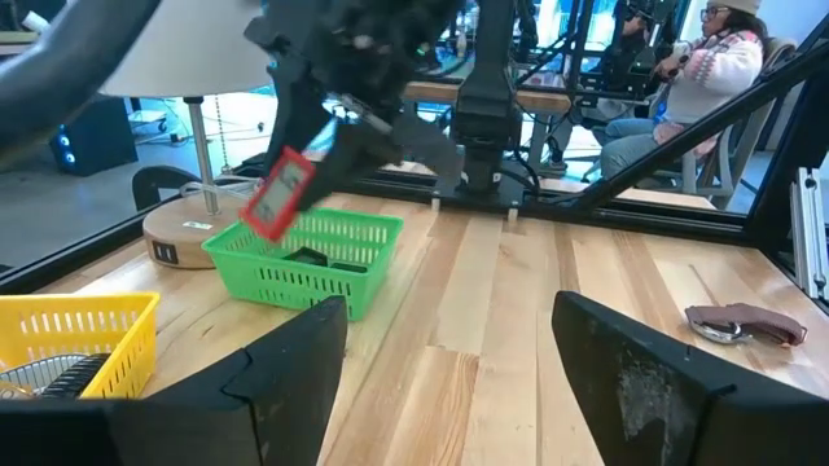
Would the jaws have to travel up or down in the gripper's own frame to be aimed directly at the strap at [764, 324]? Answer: Go down.
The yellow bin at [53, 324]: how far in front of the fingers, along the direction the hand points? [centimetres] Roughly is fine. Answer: Roughly 15 cm.
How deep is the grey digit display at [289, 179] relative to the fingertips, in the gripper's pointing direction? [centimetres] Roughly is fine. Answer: Around 19 cm to go.
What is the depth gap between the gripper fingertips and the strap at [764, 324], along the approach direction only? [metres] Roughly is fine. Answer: The strap at [764, 324]: 0.21 m.
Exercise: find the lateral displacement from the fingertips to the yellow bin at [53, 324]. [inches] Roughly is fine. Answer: 10 in to the left or so.
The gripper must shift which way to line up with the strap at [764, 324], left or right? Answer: The answer is right.
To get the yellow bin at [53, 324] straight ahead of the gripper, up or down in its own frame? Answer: Go down.
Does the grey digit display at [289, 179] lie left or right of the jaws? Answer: Left, no doubt.
